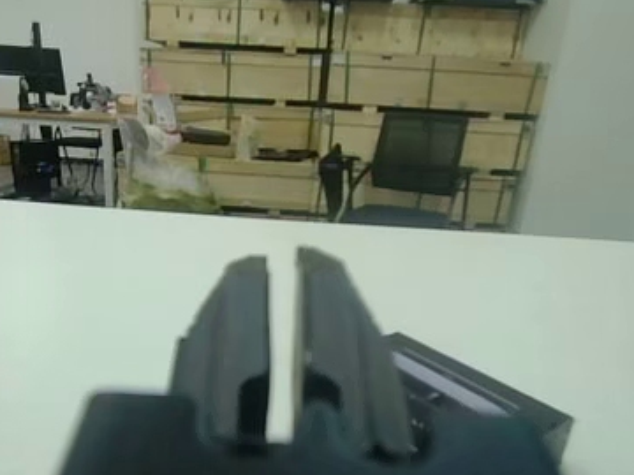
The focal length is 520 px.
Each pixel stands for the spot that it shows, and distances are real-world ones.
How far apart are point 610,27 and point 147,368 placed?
112.81 inches

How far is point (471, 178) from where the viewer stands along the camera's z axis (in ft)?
9.135

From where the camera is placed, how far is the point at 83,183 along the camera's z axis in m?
3.629

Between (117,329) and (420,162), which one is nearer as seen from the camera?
(117,329)

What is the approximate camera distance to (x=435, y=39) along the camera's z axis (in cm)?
300.0

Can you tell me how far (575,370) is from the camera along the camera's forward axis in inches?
13.30

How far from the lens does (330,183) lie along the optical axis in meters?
2.530

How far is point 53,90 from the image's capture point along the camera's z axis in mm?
3408

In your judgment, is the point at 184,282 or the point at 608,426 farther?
the point at 184,282

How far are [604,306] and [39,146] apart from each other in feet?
12.222

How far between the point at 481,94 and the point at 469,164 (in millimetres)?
360

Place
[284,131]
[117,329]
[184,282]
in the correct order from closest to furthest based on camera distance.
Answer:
[117,329]
[184,282]
[284,131]

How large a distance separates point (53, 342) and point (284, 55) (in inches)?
113.11

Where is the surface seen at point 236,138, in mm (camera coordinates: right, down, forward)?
(-450, -549, 2973)

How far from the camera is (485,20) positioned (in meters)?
2.986

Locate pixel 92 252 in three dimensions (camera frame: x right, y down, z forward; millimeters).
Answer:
(-228, 14, 515)

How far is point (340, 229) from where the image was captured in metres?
0.698

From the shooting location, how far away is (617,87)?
2.603m

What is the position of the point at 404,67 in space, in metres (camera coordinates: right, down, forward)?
(0.446, -0.872, 2.895)

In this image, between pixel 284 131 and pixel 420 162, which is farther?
pixel 284 131

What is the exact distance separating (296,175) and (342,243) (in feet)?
7.372

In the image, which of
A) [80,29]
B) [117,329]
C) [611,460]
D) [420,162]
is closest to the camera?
[611,460]

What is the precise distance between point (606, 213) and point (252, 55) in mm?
1999
